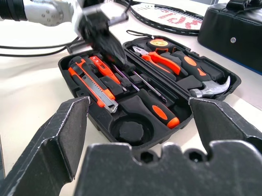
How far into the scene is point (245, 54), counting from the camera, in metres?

0.396 m.

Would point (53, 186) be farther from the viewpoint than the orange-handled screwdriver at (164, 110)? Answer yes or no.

No.

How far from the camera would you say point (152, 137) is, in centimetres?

20.6 cm.

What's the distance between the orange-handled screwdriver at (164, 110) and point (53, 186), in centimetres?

19.5 cm.

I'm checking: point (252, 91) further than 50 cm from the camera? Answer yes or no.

No.

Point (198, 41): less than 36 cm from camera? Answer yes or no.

No.

